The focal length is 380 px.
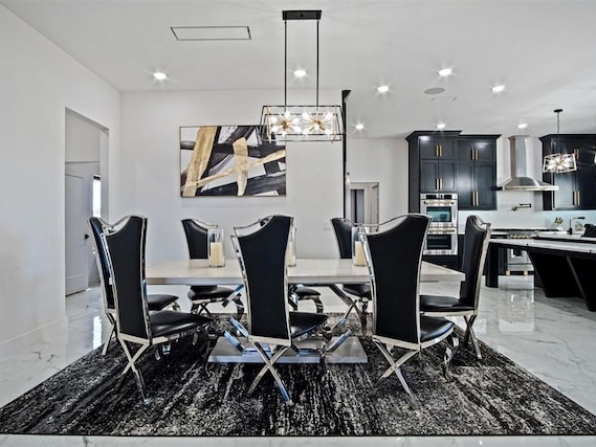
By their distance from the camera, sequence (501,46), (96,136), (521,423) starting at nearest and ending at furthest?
(521,423) → (501,46) → (96,136)

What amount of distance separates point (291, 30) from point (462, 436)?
3333mm

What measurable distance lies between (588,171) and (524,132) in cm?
156

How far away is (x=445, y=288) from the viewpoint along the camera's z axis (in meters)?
6.12

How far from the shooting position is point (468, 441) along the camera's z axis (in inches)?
71.5

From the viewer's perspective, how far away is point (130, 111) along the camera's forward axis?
5100 millimetres

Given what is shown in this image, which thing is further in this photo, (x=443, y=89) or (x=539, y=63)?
(x=443, y=89)

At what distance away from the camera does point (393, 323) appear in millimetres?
2156

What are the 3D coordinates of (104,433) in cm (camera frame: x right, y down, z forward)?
(-95, 103, 184)

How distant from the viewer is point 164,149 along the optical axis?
5084 millimetres

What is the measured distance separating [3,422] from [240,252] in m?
1.48

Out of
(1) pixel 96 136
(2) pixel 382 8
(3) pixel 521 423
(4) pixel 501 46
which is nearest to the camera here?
(3) pixel 521 423

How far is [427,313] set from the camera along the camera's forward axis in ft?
8.92

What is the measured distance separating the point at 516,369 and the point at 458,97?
3.99 m

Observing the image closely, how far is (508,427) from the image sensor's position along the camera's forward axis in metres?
1.93

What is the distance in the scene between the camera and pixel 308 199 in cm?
503

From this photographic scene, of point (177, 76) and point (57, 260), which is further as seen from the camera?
point (177, 76)

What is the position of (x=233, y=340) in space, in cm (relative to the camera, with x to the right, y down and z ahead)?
(-48, 86, 278)

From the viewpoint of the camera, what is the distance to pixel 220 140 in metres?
5.05

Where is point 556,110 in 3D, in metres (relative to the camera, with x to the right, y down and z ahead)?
(4.06, -1.78, 6.08)

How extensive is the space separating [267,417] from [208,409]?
13.3 inches

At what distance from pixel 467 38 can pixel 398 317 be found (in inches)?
116

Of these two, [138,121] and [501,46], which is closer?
[501,46]
